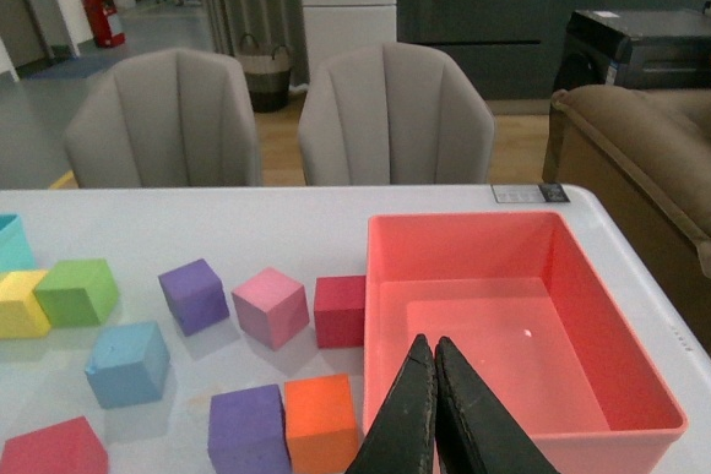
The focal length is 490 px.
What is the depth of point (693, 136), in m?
1.26
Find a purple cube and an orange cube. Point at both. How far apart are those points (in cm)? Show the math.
Purple cube: pixel (247, 446), depth: about 40.2 cm
Orange cube: pixel (323, 440), depth: about 41.4 cm
Gap across the image: about 6.1 cm
Depth gap = 41.4 - 40.2 = 1.2 cm
Total distance = sqrt(gap across the image^2 + depth gap^2) = sqrt(6.1^2 + 1.2^2) = 6.2 cm
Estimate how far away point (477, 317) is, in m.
0.61
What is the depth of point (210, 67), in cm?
108.5
